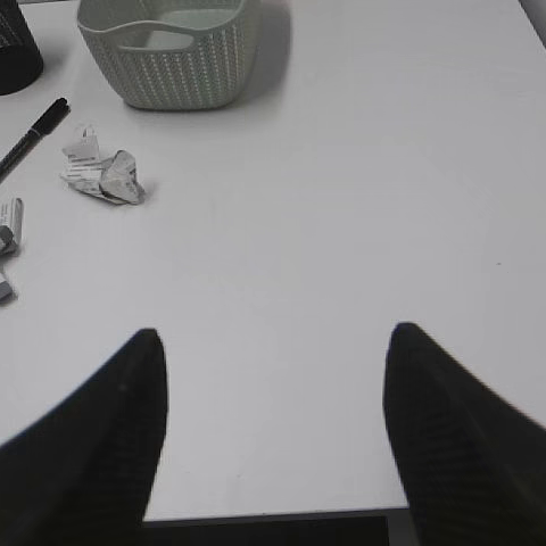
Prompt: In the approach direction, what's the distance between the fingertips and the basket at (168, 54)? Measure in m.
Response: 0.40

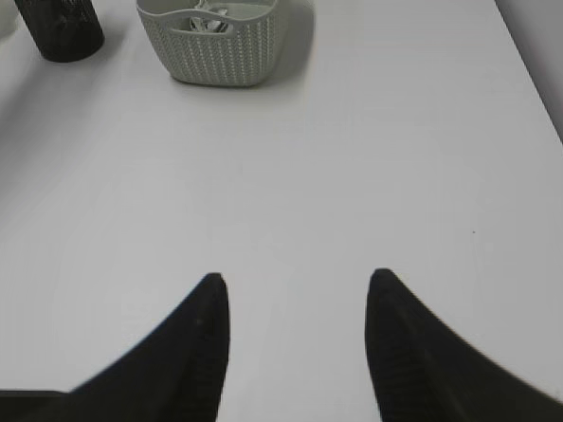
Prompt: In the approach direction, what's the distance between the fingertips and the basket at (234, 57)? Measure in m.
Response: 0.41

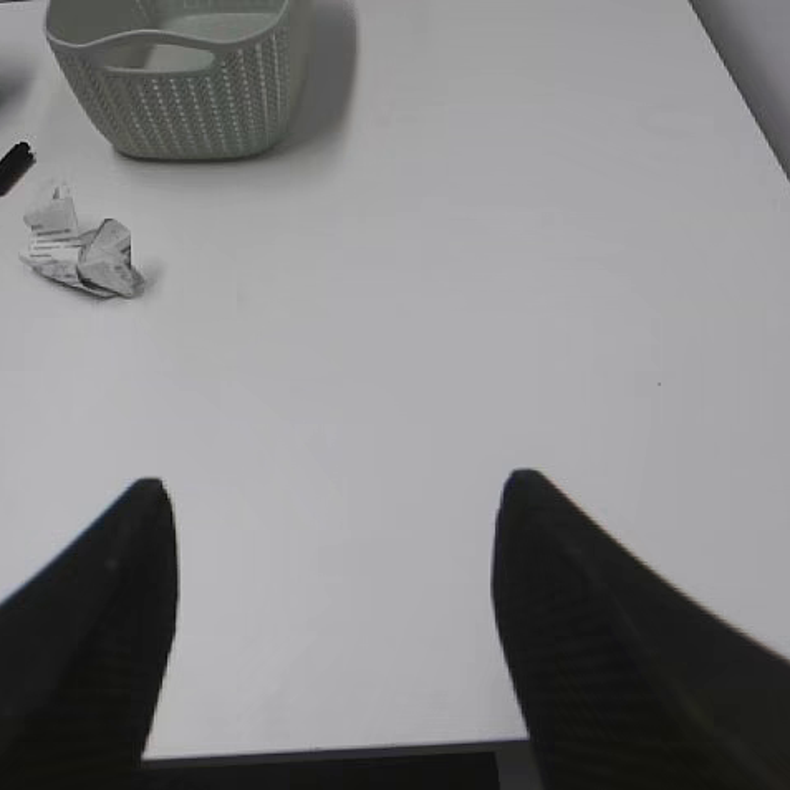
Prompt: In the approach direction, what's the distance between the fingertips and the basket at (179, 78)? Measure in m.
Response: 0.40

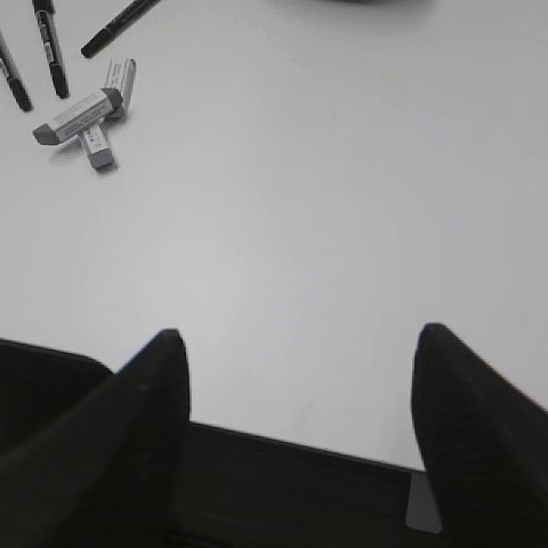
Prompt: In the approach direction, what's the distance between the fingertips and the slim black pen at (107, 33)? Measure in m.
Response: 0.39

